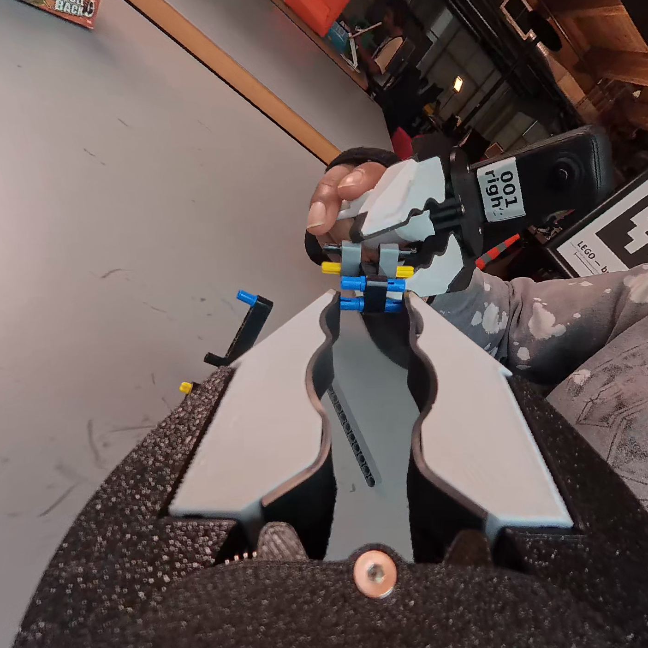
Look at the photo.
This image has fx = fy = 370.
Input: Estimate, in the real 3D scene, the distance from the long grey beam at (352, 437) to the grey table at (72, 226).
(1) 800 mm
(2) 421 mm
(3) 221 mm
(4) 116 mm
Output: 3
Input: is the long grey beam at (352, 437) behind pixel (0, 482) depth-wise
(1) Yes
(2) No
Output: 1
Input: Compute the depth difference, the grey table at (72, 226) minus the blue pin at (247, 297).
(1) 135 mm
(2) 72 mm
Output: 2
Input: Quick one: depth of pixel (294, 291)?
(1) 346 mm
(2) 494 mm
Output: 1
Input: Is pixel (578, 7) or is pixel (26, 77) the farther one from the camera?
(1) pixel (578, 7)
(2) pixel (26, 77)
Output: 1
Input: Tell me if pixel (495, 0) is beyond 1900 mm from the camera.
(1) No
(2) Yes
Output: 2
Input: Next: pixel (538, 262) or pixel (610, 20), which is closer to the camera?
(1) pixel (538, 262)
(2) pixel (610, 20)
Output: 1
